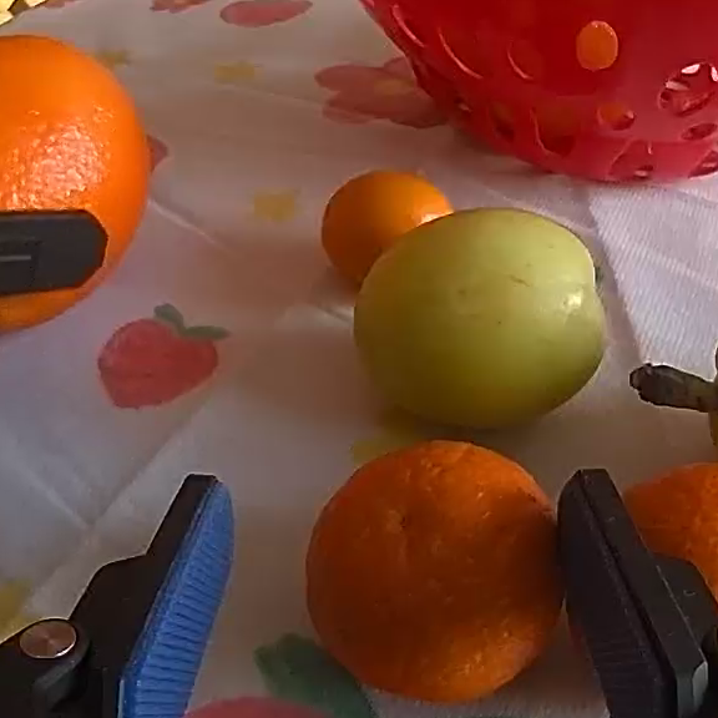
- Numbering them 1 and 2 from the right in this photo, which gets number 1, the green fruit at 479,327 or the mandarin at 15,124?
- the green fruit
- Reading this photo left to right like a line of text, which comes first, the green fruit at 479,327 or the mandarin at 15,124?
- the mandarin
- If you guide a person facing the camera toward the red basket at 666,74 by clock directions, with 12 straight ahead, is it closer to 9 o'clock or 3 o'clock?
- 9 o'clock
